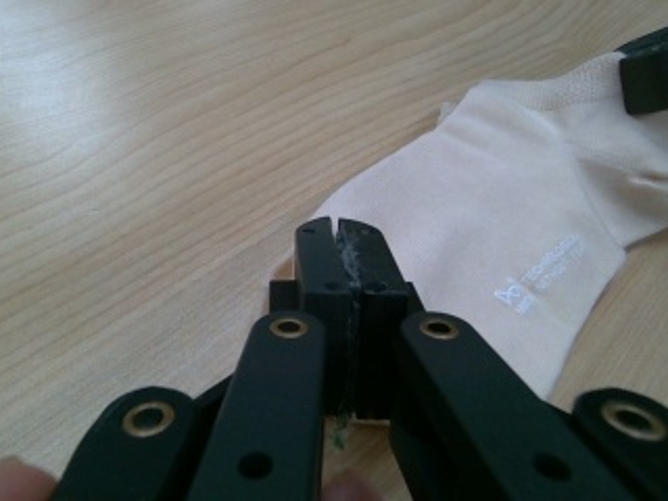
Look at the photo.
Estimate the camera's range to pixel x=224, y=186. In millimeters, please. Roughly is fine. Reply in plain English.
Seen from the camera, pixel x=224, y=186 lies at a depth of 166 millimetres.

Pixel x=247, y=130 is less than 100 millimetres from camera, true?
nope

Quick one: pixel x=358, y=395 nearer the lens than pixel x=124, y=130?
yep

When you look at this photo, can you tell me which of the two, pixel x=228, y=243 or pixel x=399, y=355, is positioned farther away from the camera that took it? Reply in plain English.
Of the two, pixel x=228, y=243 and pixel x=399, y=355, the farther is pixel x=228, y=243.

Say the depth of pixel x=364, y=44. In millimeters, please. Roughly is fine. Reply in plain English.
The image puts pixel x=364, y=44 at a depth of 251 millimetres.

